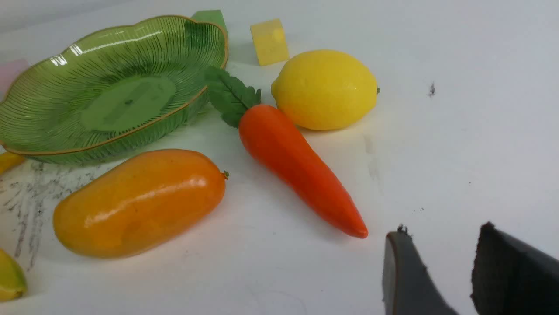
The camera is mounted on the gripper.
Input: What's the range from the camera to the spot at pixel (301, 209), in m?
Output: 0.285m
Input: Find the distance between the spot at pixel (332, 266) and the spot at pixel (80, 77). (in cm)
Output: 39.2cm
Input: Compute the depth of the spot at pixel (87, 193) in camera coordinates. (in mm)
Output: 264mm
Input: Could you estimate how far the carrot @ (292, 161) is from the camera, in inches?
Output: 10.8in
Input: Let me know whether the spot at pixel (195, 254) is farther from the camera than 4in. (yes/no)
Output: yes
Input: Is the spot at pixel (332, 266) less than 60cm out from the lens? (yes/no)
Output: yes
